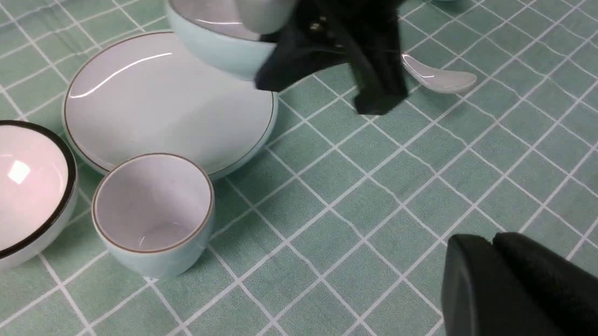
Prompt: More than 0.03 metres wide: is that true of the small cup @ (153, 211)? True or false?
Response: true

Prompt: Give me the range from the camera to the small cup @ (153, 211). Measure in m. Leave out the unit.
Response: 0.364

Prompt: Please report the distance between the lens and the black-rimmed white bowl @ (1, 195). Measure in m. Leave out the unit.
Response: 0.355

